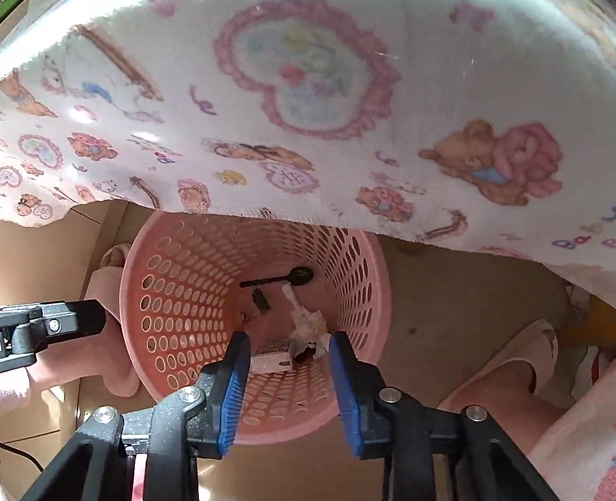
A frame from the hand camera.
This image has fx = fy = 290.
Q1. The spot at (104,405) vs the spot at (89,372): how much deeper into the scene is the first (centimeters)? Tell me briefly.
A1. About 9 cm further away.

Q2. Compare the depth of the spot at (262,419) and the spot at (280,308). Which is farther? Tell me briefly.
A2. Probably the spot at (280,308).

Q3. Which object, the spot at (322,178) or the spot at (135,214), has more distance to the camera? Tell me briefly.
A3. That would be the spot at (135,214).

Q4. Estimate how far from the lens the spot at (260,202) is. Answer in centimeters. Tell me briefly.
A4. 15 cm from the camera.

